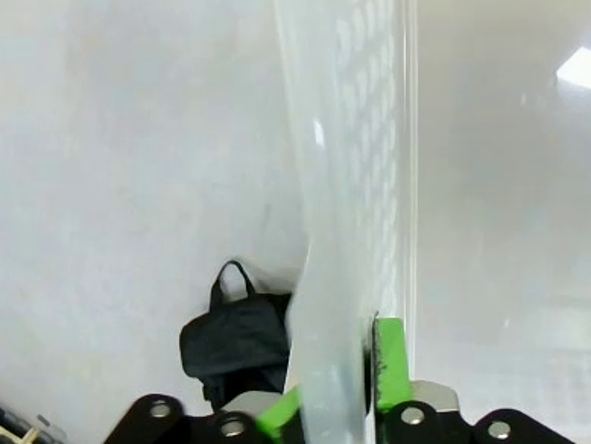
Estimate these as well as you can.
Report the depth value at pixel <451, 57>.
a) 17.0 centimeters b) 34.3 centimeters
a)

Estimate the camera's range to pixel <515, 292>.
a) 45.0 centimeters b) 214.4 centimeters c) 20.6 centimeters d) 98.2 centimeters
c)

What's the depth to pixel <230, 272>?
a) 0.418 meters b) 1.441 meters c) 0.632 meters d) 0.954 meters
b)

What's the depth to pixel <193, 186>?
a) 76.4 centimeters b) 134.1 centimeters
b)

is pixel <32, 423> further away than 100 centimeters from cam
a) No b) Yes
b)

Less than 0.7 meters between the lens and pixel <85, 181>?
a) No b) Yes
a)

